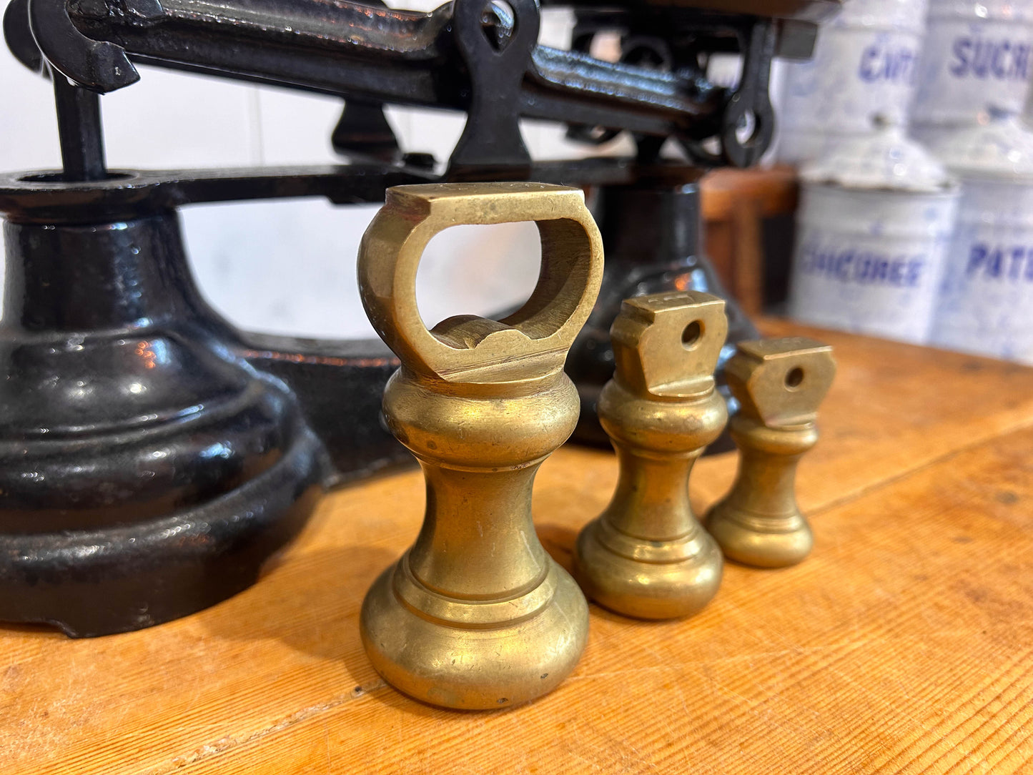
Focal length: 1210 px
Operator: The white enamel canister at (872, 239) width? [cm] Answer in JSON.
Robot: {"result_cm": 9.3}
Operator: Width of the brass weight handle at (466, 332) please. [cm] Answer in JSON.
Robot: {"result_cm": 5.8}
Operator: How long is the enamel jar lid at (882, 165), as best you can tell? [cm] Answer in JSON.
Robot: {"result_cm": 8.9}
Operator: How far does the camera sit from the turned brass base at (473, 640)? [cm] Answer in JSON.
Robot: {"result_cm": 37.4}
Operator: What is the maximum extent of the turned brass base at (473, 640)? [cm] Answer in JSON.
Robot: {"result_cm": 7.0}
